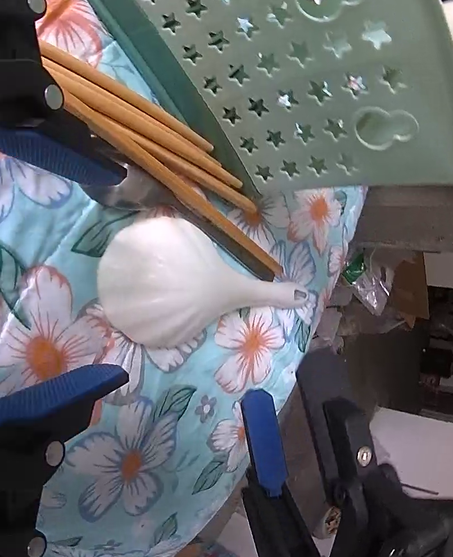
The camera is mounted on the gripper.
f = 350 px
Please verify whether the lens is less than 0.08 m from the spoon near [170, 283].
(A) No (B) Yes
(A)
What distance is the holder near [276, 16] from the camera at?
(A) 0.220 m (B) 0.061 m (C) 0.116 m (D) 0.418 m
(C)
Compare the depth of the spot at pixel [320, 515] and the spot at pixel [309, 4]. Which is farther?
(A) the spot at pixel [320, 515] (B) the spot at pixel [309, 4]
(A)
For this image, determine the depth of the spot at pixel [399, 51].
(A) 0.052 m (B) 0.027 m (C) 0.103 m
(C)
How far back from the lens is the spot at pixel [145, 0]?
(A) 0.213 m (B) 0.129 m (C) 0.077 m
(B)
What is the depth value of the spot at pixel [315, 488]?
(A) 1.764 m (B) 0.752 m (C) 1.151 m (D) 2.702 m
(A)
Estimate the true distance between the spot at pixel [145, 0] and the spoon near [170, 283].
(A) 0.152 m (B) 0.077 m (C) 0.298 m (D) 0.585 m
(A)
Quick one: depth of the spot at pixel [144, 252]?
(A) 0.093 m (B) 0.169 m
(B)
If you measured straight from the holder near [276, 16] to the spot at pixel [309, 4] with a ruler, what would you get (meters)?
0.017 m.
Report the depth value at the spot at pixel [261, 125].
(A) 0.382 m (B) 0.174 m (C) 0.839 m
(B)
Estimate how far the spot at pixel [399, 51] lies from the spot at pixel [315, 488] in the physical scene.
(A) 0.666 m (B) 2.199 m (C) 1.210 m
(B)
